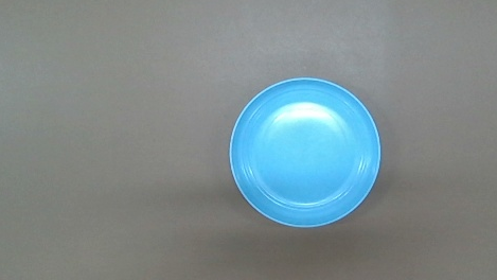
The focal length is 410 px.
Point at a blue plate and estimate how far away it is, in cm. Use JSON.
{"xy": [305, 153], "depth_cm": 55.8}
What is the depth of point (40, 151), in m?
0.570
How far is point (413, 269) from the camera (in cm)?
57.7
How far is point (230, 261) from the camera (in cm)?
58.2
